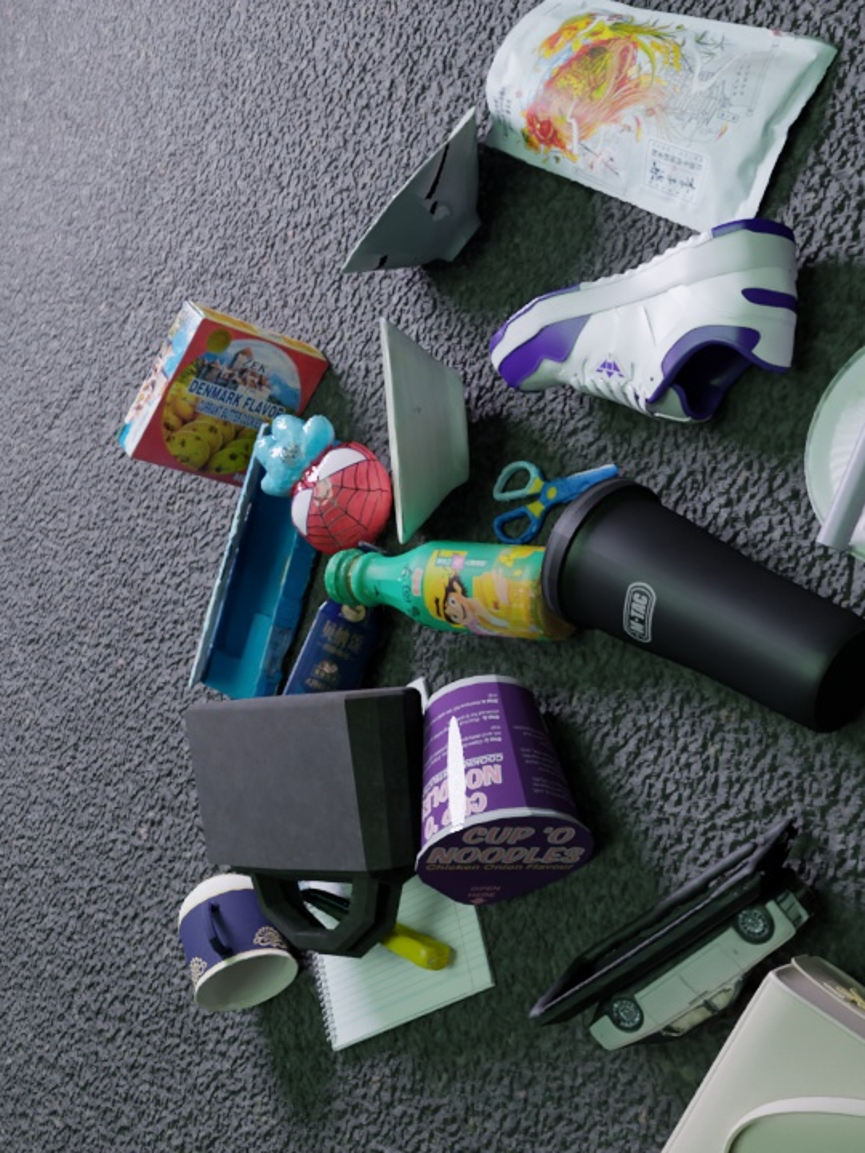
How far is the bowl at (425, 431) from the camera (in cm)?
114.2
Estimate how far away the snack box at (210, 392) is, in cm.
131.0
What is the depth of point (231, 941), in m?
1.161
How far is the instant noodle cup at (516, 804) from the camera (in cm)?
103.4
